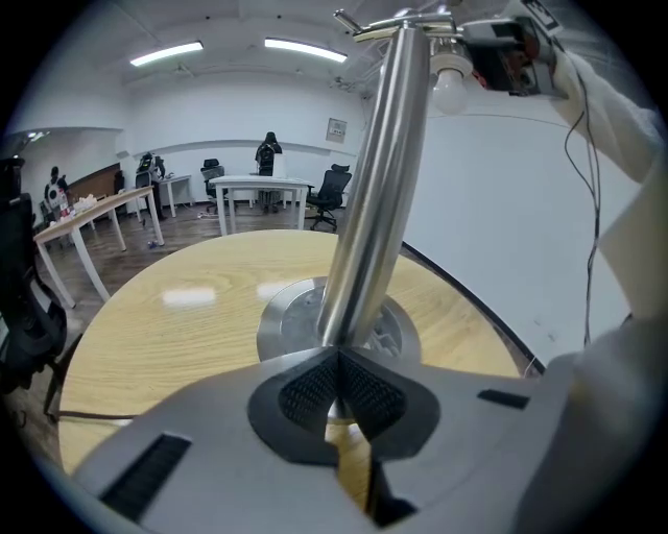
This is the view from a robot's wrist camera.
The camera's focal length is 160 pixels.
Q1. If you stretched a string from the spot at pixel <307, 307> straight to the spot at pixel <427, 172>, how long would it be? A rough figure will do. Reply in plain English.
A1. That's roughly 9 feet.

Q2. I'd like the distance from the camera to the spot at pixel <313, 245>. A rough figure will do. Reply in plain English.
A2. 1 foot.

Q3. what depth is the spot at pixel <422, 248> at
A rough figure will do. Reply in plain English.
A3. Around 8 feet.

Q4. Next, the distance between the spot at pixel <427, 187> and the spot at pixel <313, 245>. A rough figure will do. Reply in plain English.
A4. About 8 feet, straight-line.

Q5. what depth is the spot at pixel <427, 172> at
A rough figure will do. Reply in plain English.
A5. About 7 feet from the camera.

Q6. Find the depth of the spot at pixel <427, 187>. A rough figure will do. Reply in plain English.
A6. 7 feet.

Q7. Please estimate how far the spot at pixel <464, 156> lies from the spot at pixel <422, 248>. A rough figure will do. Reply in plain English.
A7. ~5 feet

